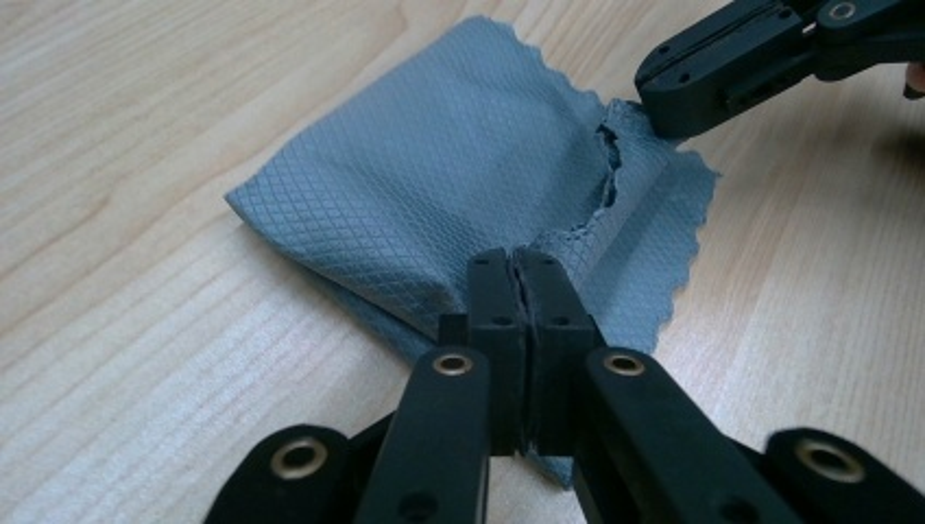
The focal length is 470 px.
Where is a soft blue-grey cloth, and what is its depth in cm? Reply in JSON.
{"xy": [474, 158], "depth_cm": 14.7}
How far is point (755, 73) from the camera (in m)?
0.12
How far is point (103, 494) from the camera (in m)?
0.10
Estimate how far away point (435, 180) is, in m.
0.13
